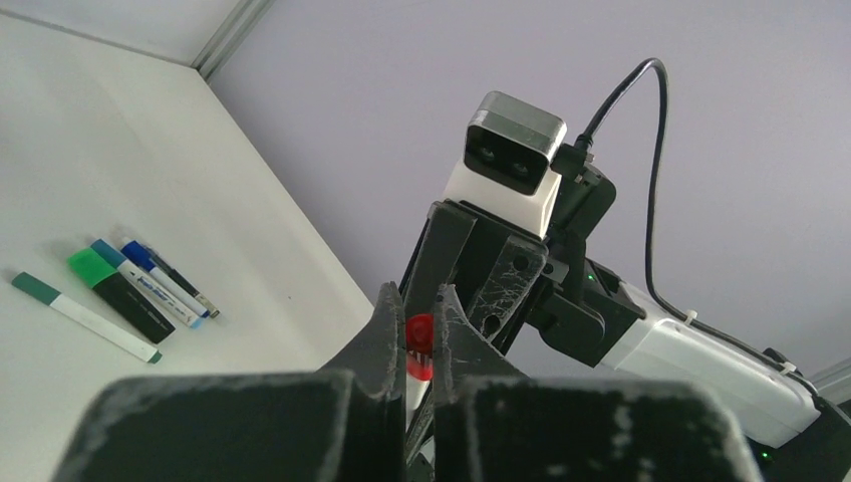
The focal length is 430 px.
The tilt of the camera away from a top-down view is 71°.
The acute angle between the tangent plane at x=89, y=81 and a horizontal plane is 0°.
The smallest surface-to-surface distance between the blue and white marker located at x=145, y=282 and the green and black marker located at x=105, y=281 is 17 mm.
